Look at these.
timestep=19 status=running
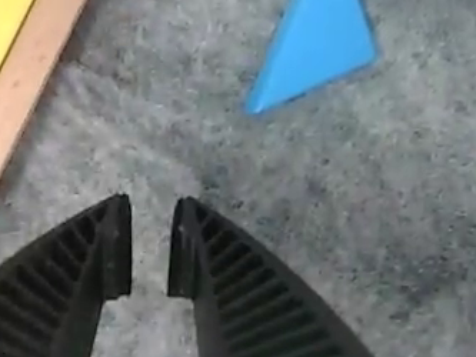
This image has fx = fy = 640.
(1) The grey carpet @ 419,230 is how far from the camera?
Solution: Approx. 17.4 centimetres
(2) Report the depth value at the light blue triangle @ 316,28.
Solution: Approx. 15.3 centimetres
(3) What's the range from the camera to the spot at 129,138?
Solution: Approx. 15.6 centimetres
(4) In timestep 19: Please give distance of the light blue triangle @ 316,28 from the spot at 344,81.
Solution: Approx. 1.9 centimetres
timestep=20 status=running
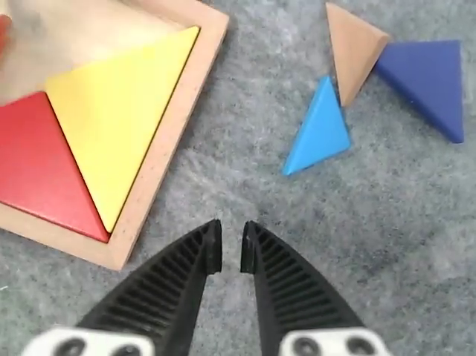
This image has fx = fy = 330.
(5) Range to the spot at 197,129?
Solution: Approx. 15.6 centimetres
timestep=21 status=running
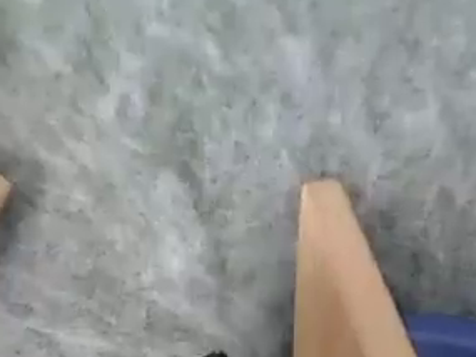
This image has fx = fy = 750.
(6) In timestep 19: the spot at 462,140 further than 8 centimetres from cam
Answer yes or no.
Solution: Yes
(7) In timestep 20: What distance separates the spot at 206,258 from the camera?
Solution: Approx. 11.5 centimetres
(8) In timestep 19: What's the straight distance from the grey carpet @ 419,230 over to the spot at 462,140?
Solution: Approx. 2.6 centimetres
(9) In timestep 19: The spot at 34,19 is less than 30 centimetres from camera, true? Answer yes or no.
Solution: Yes
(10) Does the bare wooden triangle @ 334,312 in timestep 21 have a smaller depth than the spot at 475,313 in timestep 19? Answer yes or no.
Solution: Yes
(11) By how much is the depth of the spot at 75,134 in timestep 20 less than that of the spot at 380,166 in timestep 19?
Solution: 2.9 centimetres
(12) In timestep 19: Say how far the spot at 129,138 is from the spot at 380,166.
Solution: Approx. 6.5 centimetres
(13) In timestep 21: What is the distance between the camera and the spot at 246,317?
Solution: Approx. 12.8 centimetres
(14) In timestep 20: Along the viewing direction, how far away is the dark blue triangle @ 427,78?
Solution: Approx. 15.8 centimetres
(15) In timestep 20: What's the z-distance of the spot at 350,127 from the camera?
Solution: Approx. 16.4 centimetres
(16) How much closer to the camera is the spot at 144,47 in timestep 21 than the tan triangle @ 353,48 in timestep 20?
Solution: 3.4 centimetres
